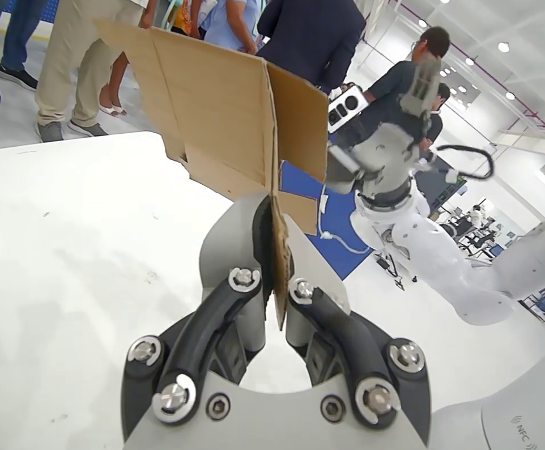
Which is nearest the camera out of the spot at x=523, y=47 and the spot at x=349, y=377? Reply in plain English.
Pretty sure it's the spot at x=349, y=377.

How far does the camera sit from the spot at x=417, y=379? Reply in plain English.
It's roughly 6.6 cm from the lens.

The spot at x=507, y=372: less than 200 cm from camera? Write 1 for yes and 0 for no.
0

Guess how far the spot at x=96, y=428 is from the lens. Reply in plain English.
23.7 cm.

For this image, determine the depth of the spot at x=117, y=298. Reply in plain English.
It's 33.9 cm away.

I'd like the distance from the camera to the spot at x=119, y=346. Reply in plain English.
Roughly 30.1 cm.

